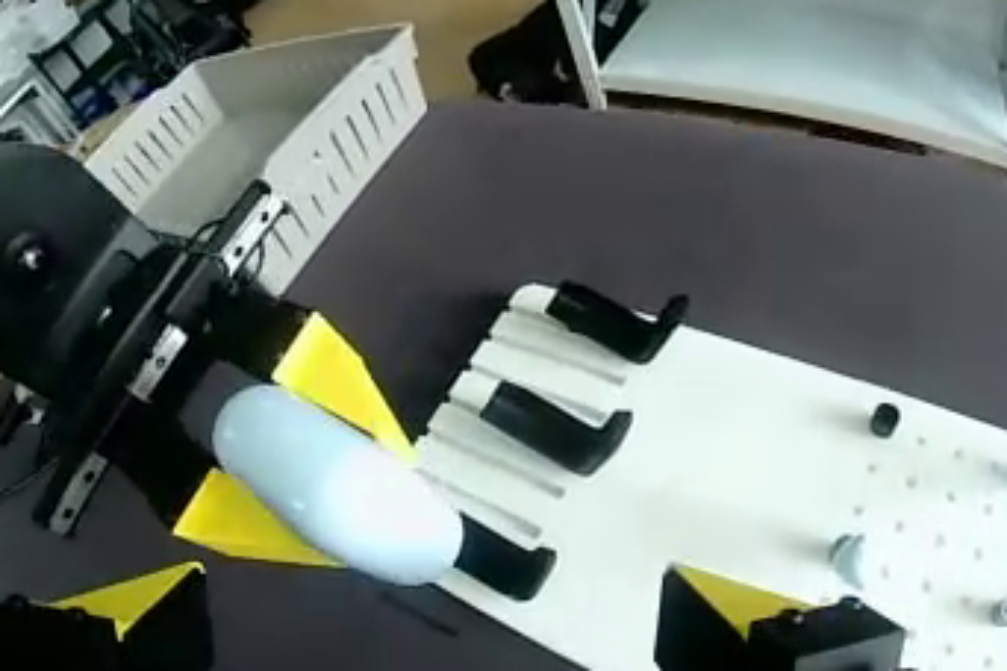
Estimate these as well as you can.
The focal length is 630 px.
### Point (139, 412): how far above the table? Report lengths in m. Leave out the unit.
0.142

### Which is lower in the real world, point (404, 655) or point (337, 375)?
point (404, 655)

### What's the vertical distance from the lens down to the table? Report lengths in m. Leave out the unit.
0.251

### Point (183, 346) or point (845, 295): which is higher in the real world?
point (183, 346)

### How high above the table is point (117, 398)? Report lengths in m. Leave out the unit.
0.150

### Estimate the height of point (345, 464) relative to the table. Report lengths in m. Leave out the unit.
0.162

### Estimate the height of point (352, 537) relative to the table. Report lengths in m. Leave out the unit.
0.156

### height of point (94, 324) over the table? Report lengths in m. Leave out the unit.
0.161

